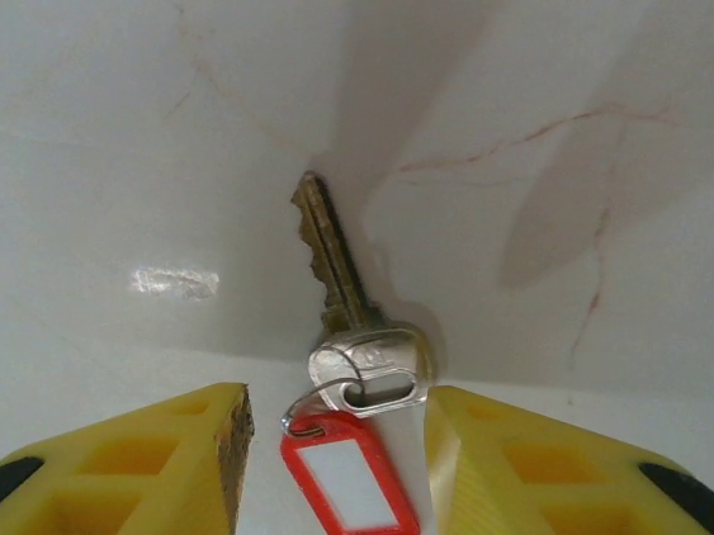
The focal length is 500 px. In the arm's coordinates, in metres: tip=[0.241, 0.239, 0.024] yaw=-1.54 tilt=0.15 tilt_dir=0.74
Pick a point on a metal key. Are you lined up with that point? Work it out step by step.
Metal key: at (377, 350)
Spot straight below the gripper: (342, 375)
Error right in the picture ≈ 0.006 m
Error up in the picture ≈ 0.007 m
Picture right, in the arm's axes = (cos(yaw), sin(yaw)) = (cos(-1.54), sin(-1.54)) = (0.031, -1.000)
Picture up, in the arm's axes = (-sin(yaw), cos(yaw)) = (1.000, 0.031)
Move = error right * picture right + error up * picture up = 0.006 * (0.031, -1.000) + 0.007 * (1.000, 0.031) = (0.007, -0.006) m
New position = tip + move = (0.241, 0.239) + (0.007, -0.006) = (0.248, 0.233) m
Distance to move = sqrt(0.007^2 + (-0.006)^2) = 0.009 m
Lined up (within 0.02 m)? 0.009 < 0.02, so yes
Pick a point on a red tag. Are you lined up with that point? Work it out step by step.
Red tag: at (343, 472)
Spot straight below the gripper: (342, 375)
Error right in the picture ≈ 0.000 m
Error up in the picture ≈ -0.024 m
Picture right, in the arm's axes = (cos(yaw), sin(yaw)) = (cos(-1.54), sin(-1.54)) = (0.031, -1.000)
Picture up, in the arm's axes = (-sin(yaw), cos(yaw)) = (1.000, 0.031)
Move = error right * picture right + error up * picture up = 0.000 * (0.031, -1.000) + (-0.024) * (1.000, 0.031) = (-0.024, -0.001) m
New position = tip + move = (0.241, 0.239) + (-0.024, -0.001) = (0.217, 0.238) m
Distance to move = sqrt((-0.024)^2 + (-0.001)^2) = 0.024 m
Lined up (within 0.02 m)? 0.024 >= 0.02, so no
